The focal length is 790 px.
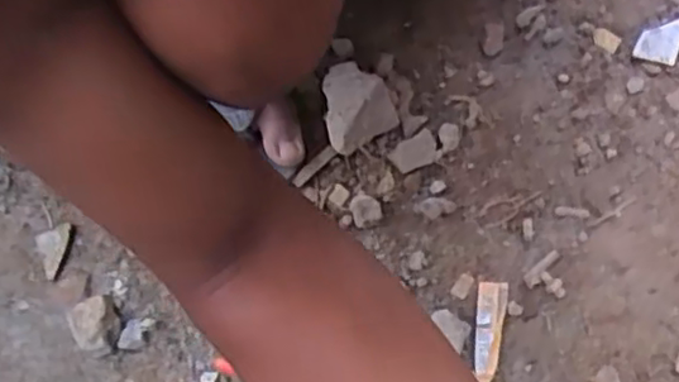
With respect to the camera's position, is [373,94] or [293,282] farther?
[373,94]

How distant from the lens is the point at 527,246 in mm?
656

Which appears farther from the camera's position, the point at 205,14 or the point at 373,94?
the point at 373,94

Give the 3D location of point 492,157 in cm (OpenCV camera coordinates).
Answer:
(13.3, -2.9, 68.0)

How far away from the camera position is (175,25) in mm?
308

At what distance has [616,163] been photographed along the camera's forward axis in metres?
0.66

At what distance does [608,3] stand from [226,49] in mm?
489

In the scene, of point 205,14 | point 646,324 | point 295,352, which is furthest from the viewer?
point 646,324

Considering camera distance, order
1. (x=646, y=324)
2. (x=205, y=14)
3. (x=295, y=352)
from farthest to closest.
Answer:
(x=646, y=324) > (x=295, y=352) > (x=205, y=14)

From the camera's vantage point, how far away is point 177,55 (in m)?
0.32

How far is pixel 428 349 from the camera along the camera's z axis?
39.6cm

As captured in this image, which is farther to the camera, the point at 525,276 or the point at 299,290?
the point at 525,276

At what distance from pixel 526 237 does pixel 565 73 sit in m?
0.15

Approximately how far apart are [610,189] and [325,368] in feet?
1.24

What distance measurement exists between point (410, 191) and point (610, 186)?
0.17m

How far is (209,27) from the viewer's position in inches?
12.03

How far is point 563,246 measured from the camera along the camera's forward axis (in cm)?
65.0

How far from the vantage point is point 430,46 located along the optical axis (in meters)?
0.71

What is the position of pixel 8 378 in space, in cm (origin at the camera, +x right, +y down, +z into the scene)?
(-26.1, 14.8, 65.6)

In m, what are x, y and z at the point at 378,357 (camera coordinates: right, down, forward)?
(0.019, 0.079, 0.379)

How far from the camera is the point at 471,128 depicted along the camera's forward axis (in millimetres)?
684

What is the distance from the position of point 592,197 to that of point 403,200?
16.0 centimetres

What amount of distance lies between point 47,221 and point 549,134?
435mm
